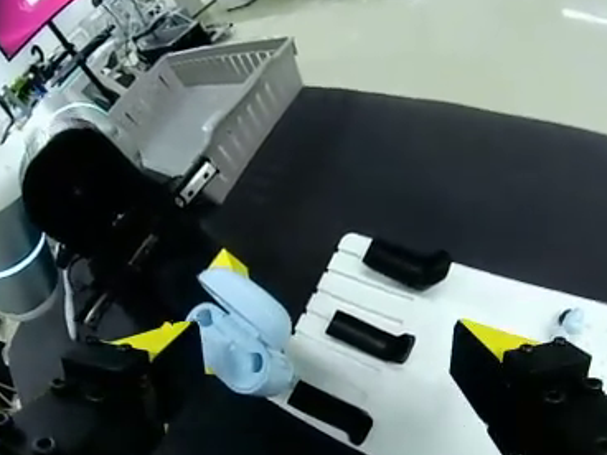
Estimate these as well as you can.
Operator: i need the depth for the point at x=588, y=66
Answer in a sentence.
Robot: The point at x=588, y=66 lies at roughly 115.9 centimetres from the camera.
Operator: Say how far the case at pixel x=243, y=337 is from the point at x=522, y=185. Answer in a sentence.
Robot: The distance separating the case at pixel x=243, y=337 and the point at x=522, y=185 is roughly 26.0 centimetres.
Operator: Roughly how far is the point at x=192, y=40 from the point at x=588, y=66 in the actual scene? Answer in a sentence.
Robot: The Euclidean distance from the point at x=192, y=40 to the point at x=588, y=66 measures 216.0 centimetres.
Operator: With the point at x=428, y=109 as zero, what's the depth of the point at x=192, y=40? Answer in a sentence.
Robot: The difference in camera distance, the point at x=192, y=40 minus the point at x=428, y=109, is 139.0 centimetres.
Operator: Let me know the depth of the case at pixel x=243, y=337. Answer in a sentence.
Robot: As far as I can tell, the case at pixel x=243, y=337 is 13.6 centimetres from the camera.
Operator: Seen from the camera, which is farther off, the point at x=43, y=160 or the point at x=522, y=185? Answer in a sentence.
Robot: Out of the point at x=43, y=160 and the point at x=522, y=185, the one further from the camera is the point at x=522, y=185.
